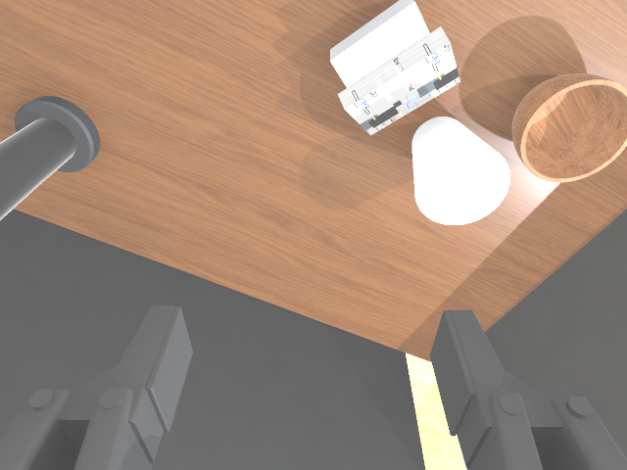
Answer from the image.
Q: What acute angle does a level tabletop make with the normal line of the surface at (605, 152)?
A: 3°
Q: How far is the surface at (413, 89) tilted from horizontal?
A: 43°
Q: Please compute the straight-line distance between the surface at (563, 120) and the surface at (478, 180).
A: 125 mm
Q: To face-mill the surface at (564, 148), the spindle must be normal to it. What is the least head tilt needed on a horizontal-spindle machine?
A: 22°
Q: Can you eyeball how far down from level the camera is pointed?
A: 54°
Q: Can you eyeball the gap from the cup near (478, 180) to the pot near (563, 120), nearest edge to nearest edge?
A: 30 mm
